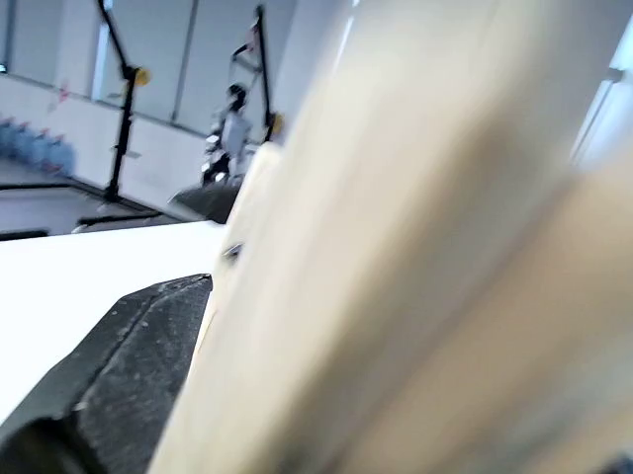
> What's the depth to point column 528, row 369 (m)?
Approx. 0.045 m.
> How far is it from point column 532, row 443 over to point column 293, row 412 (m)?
Approx. 0.038 m.
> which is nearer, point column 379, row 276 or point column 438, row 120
Point column 379, row 276.
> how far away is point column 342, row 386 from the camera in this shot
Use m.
Approx. 0.049 m.
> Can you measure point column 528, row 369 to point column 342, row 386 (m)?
Approx. 0.028 m.
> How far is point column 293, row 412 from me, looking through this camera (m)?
Approx. 0.050 m.
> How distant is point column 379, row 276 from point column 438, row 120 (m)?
Approx. 0.052 m.
